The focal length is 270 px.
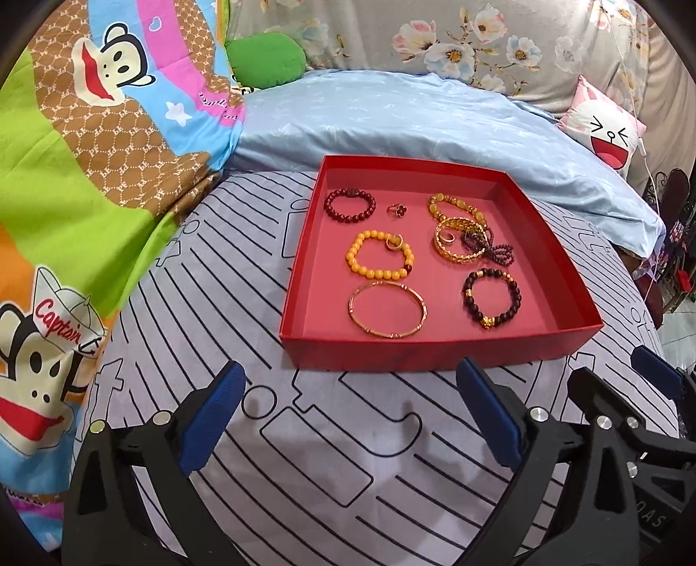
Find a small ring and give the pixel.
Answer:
[396, 210]

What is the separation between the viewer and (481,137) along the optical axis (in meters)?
0.422

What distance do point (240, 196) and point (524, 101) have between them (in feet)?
4.173

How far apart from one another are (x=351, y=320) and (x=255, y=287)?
9.2 centimetres

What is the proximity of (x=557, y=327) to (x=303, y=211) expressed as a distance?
0.972ft

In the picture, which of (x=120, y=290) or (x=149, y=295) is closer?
(x=149, y=295)

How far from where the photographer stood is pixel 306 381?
175mm

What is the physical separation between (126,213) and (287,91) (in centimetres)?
66.0

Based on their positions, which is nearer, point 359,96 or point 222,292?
point 222,292

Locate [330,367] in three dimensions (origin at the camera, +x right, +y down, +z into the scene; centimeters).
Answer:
(-1.2, 5.6, 17.2)

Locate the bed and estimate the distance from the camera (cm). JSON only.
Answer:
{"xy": [305, 436], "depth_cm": 15.0}

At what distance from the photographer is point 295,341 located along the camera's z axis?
14.3 cm

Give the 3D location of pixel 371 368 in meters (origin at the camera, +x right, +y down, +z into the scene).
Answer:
(0.015, 0.058, 0.173)

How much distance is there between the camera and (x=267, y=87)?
74.9 cm

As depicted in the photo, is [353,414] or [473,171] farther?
[473,171]

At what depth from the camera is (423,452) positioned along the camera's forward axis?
142 millimetres

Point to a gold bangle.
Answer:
(387, 310)

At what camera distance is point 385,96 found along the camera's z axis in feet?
1.957

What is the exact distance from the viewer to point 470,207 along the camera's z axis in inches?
11.70

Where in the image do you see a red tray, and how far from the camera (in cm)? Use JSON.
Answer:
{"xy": [435, 348], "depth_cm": 14.6}

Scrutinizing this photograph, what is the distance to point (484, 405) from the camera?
0.082 meters
